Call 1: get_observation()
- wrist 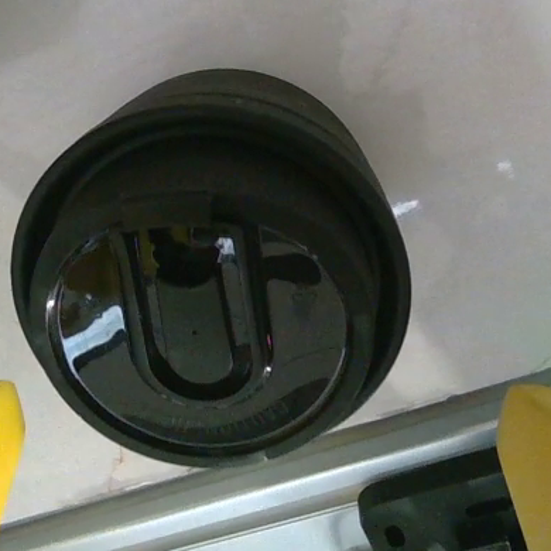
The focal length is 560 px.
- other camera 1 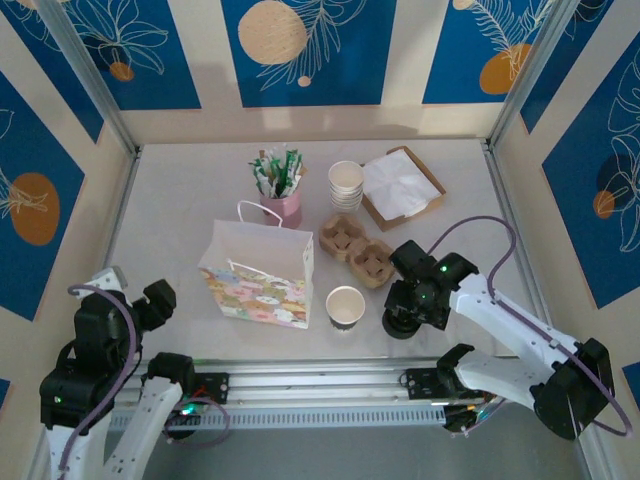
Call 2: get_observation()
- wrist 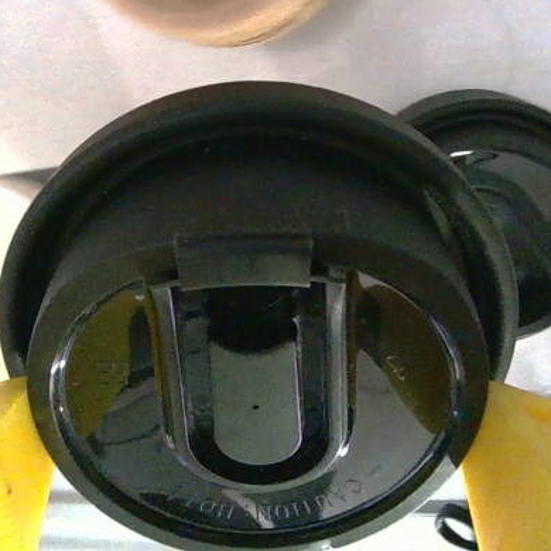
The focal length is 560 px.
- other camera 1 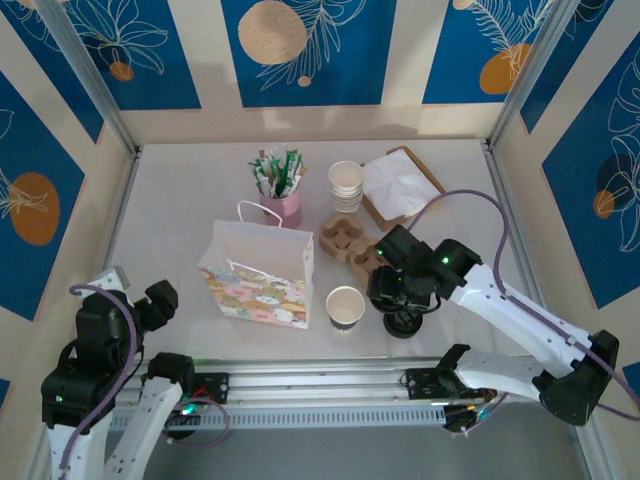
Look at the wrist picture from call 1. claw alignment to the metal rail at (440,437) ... 6.2 cm to the right, 8.2 cm down.
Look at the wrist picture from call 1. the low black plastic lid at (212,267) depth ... 10.6 cm.
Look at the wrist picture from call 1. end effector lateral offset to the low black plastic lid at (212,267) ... 0.9 cm to the left.
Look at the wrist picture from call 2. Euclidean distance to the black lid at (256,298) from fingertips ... 2.7 cm.
